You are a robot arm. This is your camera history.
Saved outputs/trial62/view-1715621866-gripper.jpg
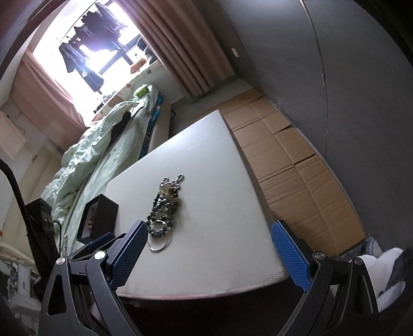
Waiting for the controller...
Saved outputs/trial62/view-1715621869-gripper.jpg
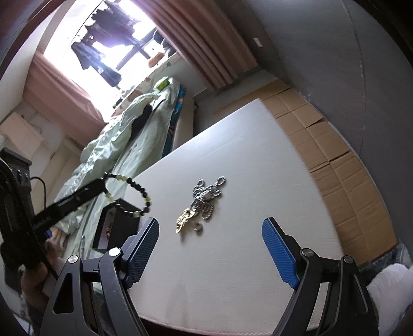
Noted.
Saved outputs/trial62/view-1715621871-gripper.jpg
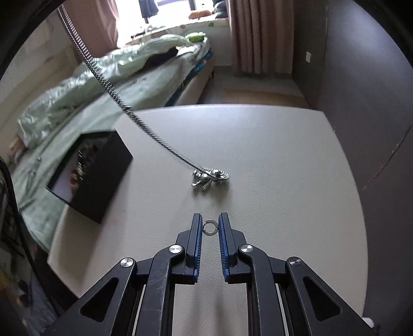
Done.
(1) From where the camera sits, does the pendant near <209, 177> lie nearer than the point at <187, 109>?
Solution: yes
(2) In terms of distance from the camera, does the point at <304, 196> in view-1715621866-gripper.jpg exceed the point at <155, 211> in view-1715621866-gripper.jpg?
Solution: yes
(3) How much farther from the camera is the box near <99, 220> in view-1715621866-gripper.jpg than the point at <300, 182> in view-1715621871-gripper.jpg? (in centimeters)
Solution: 12.5 cm
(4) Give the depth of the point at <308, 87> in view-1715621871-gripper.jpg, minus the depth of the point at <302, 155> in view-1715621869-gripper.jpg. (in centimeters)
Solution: 27.0 cm
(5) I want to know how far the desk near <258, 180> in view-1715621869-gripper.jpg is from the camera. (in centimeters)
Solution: 19.1 cm
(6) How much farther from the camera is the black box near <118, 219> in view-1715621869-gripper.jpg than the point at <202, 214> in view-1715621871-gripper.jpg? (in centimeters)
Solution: 10.5 cm
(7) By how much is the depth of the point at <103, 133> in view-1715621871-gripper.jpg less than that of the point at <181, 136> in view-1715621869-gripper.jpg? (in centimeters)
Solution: 75.2 cm
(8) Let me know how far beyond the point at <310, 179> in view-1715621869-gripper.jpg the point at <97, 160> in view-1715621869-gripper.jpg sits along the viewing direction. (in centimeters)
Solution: 59.8 cm
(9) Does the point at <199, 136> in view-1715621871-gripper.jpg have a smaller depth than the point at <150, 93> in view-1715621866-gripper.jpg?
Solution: yes
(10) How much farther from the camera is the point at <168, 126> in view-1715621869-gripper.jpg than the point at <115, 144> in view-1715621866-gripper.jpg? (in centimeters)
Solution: 13.3 cm
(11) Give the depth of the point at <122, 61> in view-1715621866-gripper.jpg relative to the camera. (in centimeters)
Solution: 181.5 cm
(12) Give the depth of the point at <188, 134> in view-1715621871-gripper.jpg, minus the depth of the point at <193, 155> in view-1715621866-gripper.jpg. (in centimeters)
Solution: -6.4 cm
